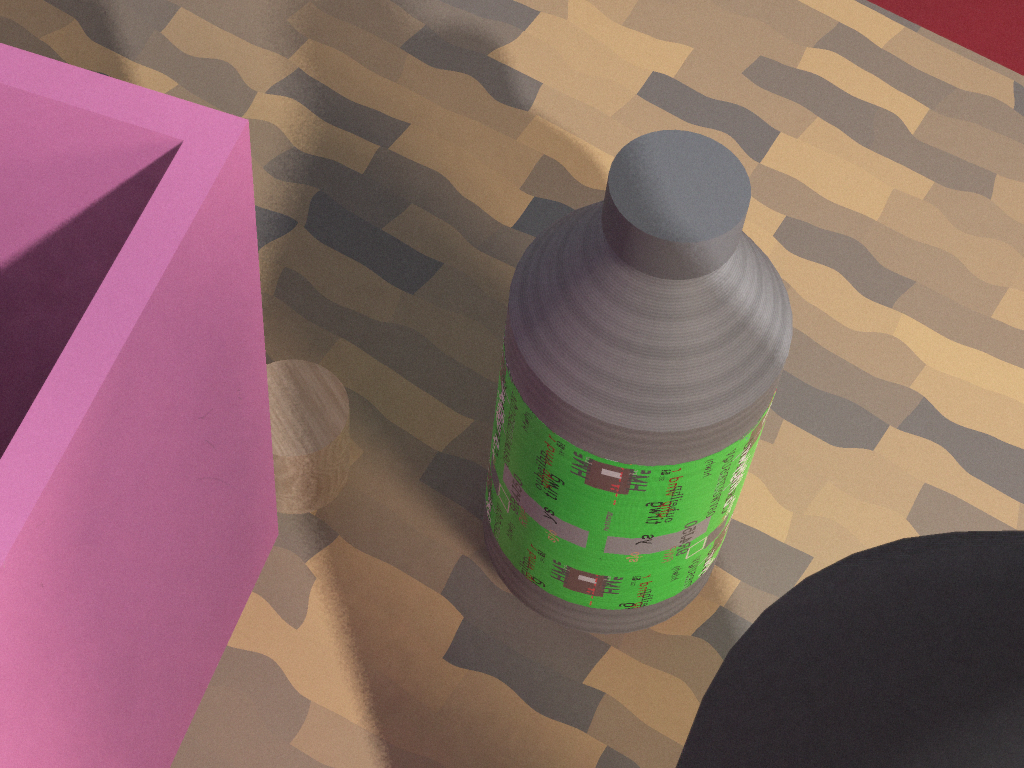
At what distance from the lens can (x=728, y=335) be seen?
1.338ft

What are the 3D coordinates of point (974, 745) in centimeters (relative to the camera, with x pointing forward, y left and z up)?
(19.0, -4.7, -3.7)

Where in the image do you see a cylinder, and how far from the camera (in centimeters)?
[307,435], 48.9 centimeters

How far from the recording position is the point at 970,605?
0.200 meters

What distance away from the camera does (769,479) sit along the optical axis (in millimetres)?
528

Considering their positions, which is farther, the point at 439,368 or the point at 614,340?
the point at 439,368

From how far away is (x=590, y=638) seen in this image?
0.497 meters

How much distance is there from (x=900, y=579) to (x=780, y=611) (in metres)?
0.023

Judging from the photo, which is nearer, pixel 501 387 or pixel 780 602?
pixel 780 602

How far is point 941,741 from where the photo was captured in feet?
0.636

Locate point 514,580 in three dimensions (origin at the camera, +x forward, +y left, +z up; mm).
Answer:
(496, -1, -52)

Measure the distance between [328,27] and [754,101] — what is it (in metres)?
0.140

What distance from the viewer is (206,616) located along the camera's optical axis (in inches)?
18.03

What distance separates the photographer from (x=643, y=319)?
0.402 m

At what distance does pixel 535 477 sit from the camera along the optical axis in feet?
1.471

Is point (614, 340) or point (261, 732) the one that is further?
point (261, 732)

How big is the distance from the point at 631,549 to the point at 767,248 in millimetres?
149

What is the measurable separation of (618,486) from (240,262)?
10.3 centimetres
